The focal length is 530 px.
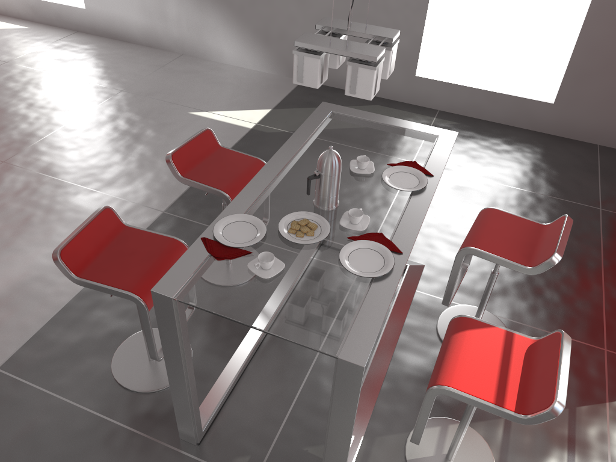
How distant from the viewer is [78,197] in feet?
13.0

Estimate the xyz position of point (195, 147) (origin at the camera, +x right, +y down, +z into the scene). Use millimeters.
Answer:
(-638, -477, 3032)

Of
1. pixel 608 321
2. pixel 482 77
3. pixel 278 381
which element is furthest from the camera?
pixel 482 77

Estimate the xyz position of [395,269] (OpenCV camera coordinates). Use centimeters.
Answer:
(33, 15, 204)

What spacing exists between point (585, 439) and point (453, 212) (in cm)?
184

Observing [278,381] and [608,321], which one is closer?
[278,381]

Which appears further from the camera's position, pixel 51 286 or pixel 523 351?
pixel 51 286

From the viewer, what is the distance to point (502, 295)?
3371mm

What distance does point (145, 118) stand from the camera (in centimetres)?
494

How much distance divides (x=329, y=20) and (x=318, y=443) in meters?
1.88

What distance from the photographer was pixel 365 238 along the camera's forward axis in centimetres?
217

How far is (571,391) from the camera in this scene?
284 cm

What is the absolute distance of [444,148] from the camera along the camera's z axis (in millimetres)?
2775

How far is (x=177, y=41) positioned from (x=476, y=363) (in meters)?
5.30

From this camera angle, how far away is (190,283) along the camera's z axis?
1931 mm

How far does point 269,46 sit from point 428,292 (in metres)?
3.50

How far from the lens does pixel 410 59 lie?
5.18m

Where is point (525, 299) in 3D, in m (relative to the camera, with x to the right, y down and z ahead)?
(1.37, 0.43, 3.35)

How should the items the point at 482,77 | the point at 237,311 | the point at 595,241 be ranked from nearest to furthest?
the point at 237,311, the point at 595,241, the point at 482,77

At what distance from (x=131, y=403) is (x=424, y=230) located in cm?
226

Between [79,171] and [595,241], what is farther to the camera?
[79,171]

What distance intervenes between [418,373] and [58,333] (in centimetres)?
200

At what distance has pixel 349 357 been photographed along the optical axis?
5.61 feet
